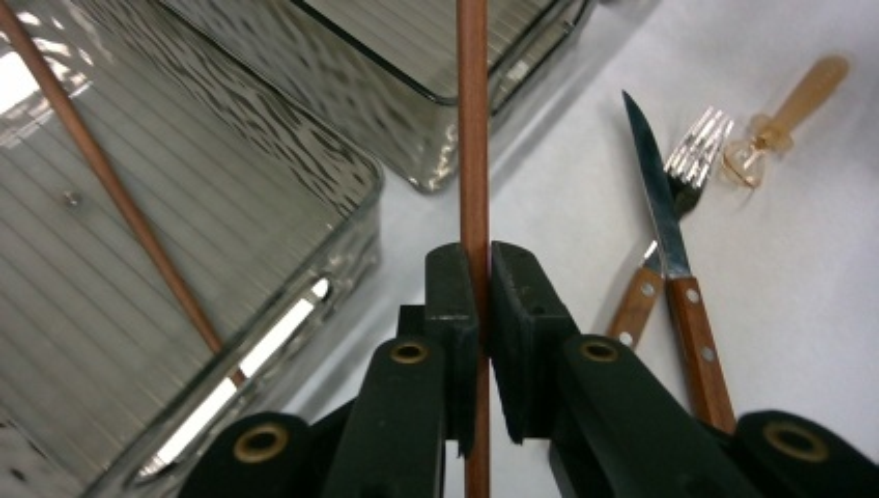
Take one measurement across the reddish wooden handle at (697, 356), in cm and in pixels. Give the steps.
Actual span ≈ 1.5 cm
Edge pixels: (685, 360), (717, 352)
Span in the image = sqrt((717 - 685)^2 + (360 - 352)^2) = 33 px
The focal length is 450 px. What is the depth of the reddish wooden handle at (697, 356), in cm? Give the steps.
Depth = focal length * actual span / span in the image = 450 * 1.5 / 33 = 20.5 cm
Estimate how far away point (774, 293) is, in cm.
23.1
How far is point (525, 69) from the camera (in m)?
0.22
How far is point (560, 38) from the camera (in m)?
0.23
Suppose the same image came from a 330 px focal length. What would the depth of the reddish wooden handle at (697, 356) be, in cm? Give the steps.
Depth = focal length * actual span / span in the image = 330 * 1.5 / 33 = 15.0 cm
